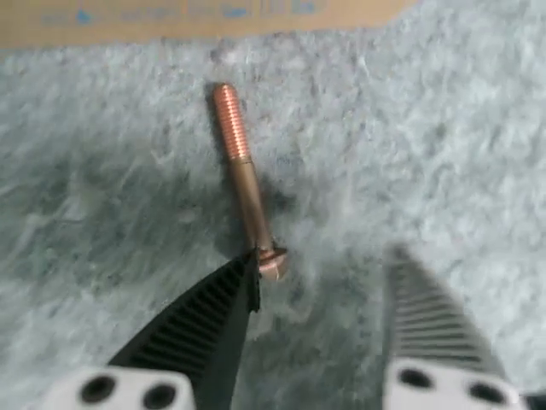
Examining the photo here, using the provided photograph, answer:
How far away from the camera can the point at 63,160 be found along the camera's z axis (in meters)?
0.142

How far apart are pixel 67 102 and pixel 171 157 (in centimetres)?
4.2

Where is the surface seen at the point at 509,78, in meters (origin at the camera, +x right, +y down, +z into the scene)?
(0.099, -0.053, 0.161)

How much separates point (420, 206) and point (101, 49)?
0.138m

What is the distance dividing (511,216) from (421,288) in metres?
0.097

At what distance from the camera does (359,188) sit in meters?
0.157

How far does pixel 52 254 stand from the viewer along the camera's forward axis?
144 millimetres

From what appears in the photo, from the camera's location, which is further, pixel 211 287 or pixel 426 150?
pixel 426 150

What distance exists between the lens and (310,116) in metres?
0.152

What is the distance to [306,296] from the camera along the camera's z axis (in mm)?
158

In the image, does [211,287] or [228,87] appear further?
[228,87]

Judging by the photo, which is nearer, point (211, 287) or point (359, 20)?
point (211, 287)

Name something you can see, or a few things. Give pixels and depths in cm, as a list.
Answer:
- cardboard box (171, 19): 12.3 cm
- copper bolt (243, 175): 14.3 cm

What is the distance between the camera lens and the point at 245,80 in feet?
0.486

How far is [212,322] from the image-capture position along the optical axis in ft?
0.323

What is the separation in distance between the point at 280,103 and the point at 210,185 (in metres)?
0.042

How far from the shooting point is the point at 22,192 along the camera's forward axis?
141 mm

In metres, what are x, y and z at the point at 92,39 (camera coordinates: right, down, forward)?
(-0.064, -0.058, 0.135)
